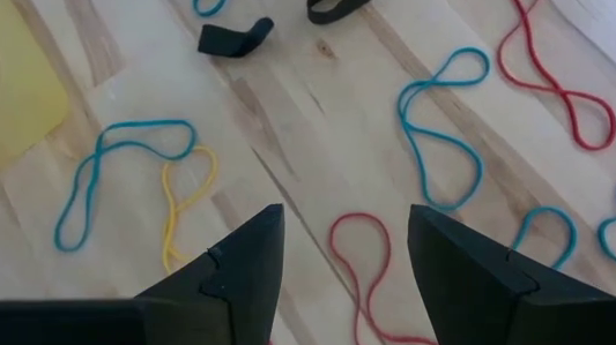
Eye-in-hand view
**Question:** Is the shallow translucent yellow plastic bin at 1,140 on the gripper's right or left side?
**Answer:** Left

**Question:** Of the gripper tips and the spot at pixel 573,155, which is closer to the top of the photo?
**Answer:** The spot at pixel 573,155

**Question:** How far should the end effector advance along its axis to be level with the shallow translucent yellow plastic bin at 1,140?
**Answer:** Roughly 16.1cm

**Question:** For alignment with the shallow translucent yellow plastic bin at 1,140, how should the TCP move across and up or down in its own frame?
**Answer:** Left: 23.9cm, then down: 2.4cm

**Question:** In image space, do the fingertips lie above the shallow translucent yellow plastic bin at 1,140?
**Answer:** No

